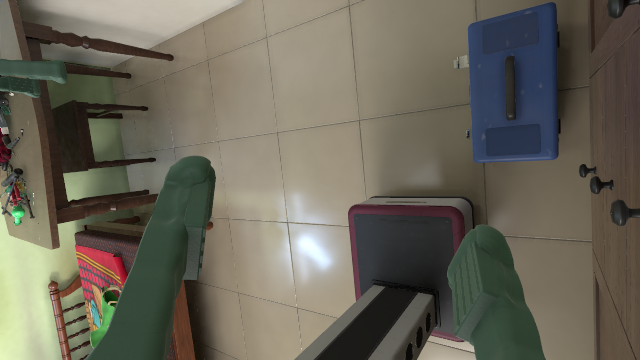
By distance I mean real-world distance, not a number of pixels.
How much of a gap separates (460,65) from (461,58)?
21 mm

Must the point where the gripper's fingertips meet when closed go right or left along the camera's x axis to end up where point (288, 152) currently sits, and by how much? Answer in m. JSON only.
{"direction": "left", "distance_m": 0.160}

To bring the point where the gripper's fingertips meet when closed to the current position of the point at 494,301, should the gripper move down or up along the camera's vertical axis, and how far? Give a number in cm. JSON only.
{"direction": "down", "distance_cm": 2.0}

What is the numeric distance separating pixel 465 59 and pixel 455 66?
35 millimetres

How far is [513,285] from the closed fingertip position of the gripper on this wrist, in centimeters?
6.5

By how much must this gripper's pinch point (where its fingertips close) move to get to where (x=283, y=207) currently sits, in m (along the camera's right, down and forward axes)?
(-0.192, 0.123, 1.504)

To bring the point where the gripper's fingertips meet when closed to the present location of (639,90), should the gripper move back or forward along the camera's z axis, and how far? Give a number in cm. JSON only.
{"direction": "forward", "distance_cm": 27.7}

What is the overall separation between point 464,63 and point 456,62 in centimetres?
2.7

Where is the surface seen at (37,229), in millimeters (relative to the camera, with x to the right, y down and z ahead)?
(-1303, 228, 1495)

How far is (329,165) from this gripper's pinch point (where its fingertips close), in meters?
1.316

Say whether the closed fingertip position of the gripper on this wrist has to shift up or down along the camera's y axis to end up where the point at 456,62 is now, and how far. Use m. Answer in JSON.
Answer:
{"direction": "up", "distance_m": 0.388}

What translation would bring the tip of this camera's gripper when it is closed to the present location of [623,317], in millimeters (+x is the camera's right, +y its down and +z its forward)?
(502, 214, 409)

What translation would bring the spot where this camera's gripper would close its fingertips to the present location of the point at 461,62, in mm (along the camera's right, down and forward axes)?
(434, -383, 877)

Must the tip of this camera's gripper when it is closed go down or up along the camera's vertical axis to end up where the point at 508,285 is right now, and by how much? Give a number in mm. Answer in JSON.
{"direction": "down", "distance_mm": 18}

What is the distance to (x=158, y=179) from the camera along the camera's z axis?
2.270 metres

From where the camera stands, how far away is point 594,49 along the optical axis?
753mm

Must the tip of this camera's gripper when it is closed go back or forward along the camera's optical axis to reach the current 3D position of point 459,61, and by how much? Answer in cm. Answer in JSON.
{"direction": "forward", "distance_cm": 88.1}

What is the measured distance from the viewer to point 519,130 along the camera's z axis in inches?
34.30

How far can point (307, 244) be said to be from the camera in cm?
158.4

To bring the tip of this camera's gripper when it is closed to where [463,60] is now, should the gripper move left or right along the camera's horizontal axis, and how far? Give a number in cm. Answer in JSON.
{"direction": "right", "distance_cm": 43.8}
